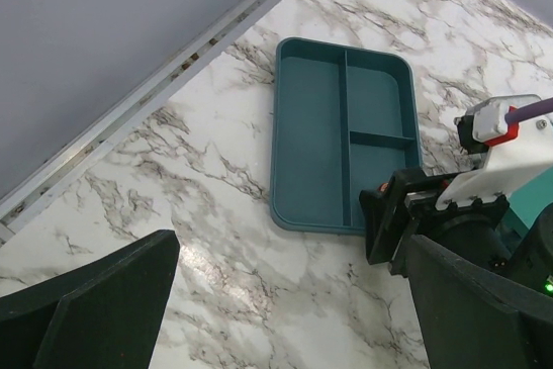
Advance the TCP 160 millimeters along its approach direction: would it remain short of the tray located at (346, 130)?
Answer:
Yes.
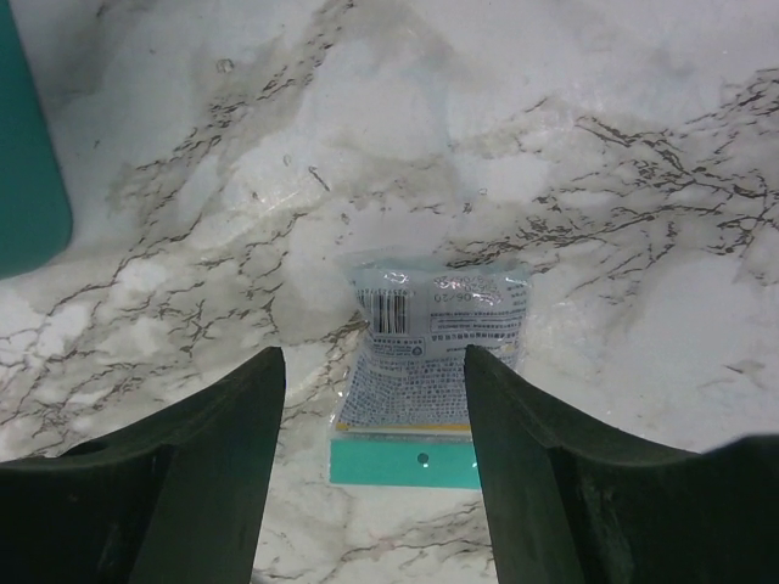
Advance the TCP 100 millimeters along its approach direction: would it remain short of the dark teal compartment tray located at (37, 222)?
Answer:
No.
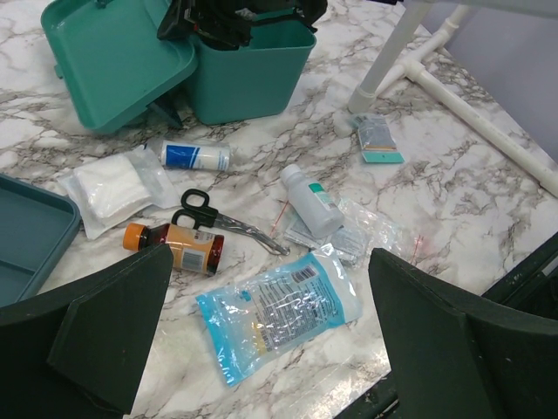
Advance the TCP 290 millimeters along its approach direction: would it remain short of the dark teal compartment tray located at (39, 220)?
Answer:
No.
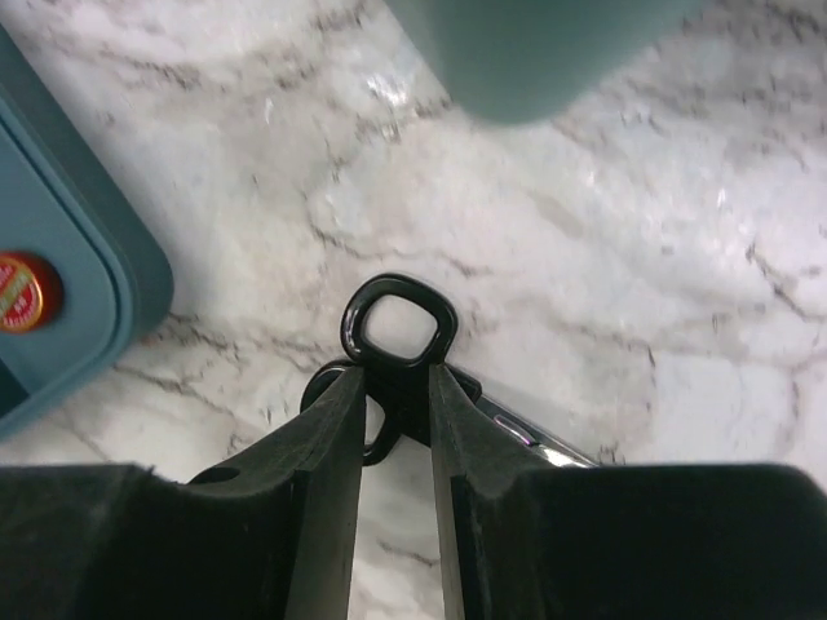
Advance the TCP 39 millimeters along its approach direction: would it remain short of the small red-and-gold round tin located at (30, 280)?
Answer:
No.
